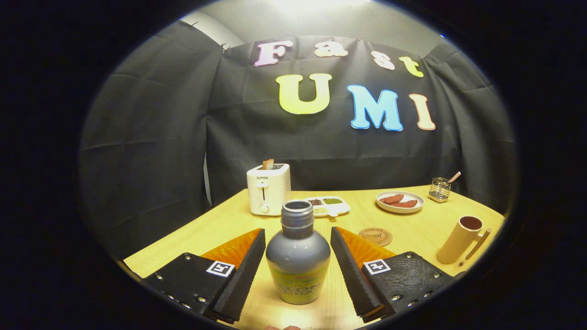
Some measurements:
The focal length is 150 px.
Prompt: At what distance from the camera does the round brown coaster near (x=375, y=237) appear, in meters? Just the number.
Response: 0.29

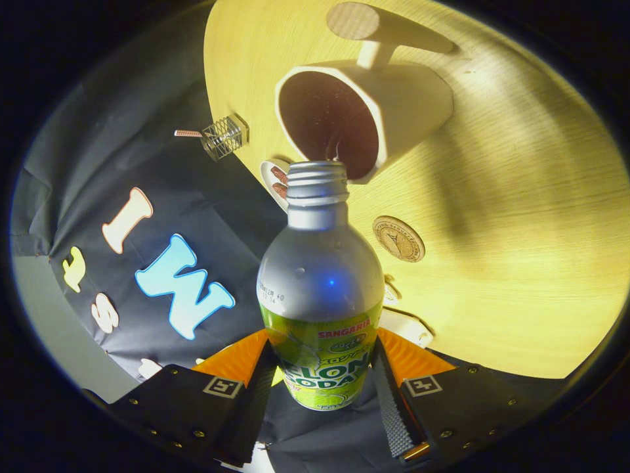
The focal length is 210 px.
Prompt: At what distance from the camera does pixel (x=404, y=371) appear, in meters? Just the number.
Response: 0.08

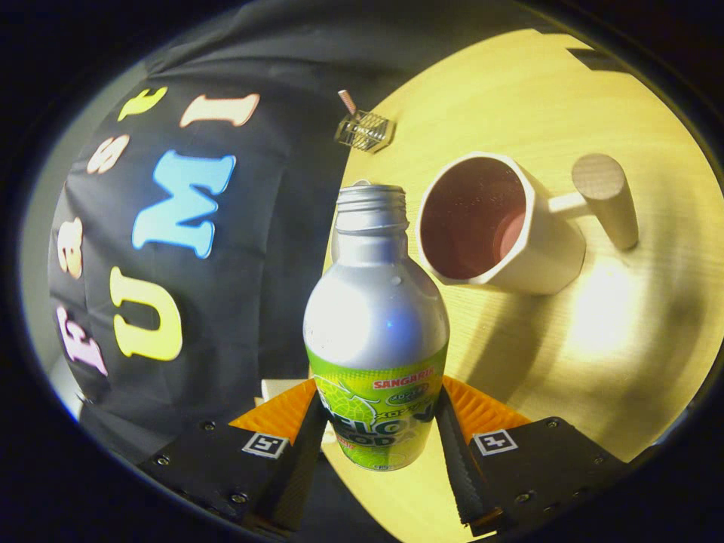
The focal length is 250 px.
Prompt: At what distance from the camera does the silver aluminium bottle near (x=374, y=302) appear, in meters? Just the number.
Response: 0.08

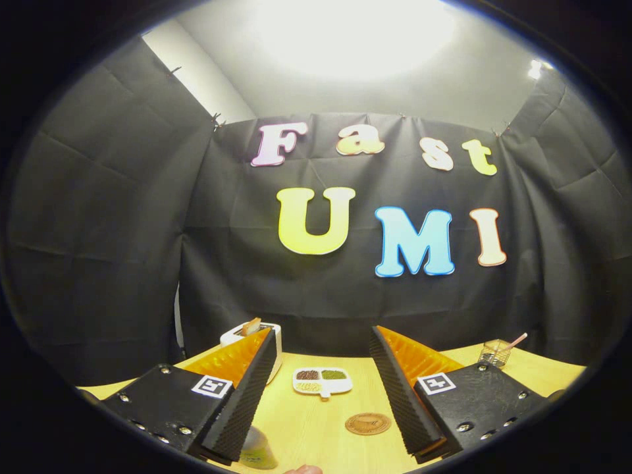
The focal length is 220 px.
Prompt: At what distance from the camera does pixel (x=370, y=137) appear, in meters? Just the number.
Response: 0.93

